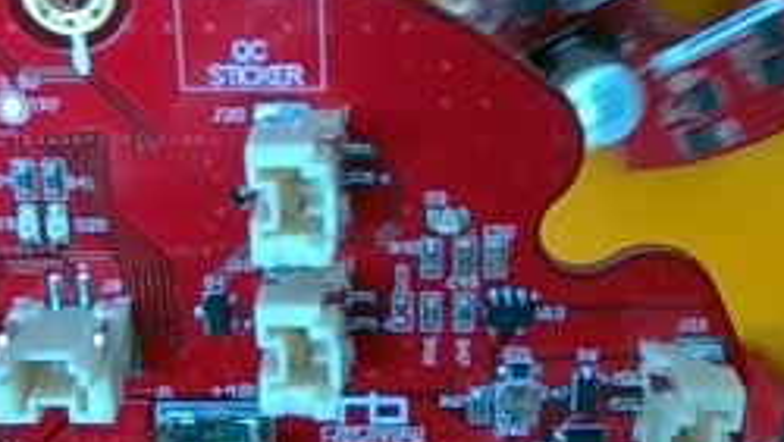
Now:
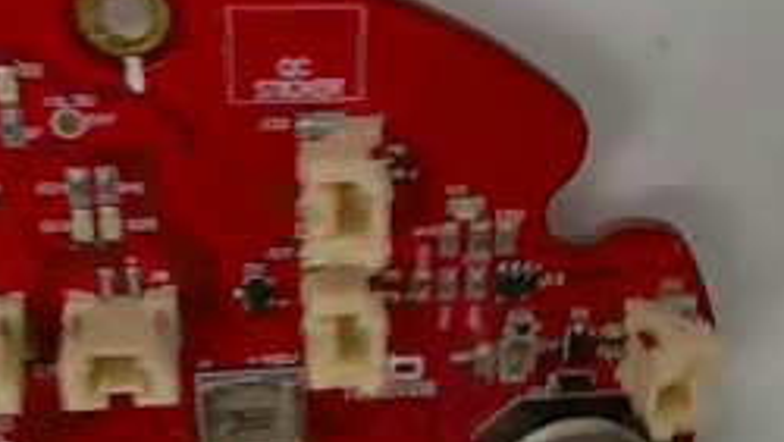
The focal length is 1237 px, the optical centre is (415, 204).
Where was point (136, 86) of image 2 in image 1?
moved
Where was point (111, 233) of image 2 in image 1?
moved
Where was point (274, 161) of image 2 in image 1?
moved
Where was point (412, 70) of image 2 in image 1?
moved
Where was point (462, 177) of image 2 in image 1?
moved
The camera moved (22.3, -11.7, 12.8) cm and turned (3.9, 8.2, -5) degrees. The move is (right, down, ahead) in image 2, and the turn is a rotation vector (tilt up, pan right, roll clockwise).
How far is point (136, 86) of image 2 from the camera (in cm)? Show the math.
Match in image 1: it moved, so can't triangulate
Estimated depth ≈ 8.5 cm
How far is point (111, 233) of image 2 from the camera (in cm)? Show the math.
Match in image 1: it moved, so can't triangulate
Estimated depth ≈ 8.9 cm
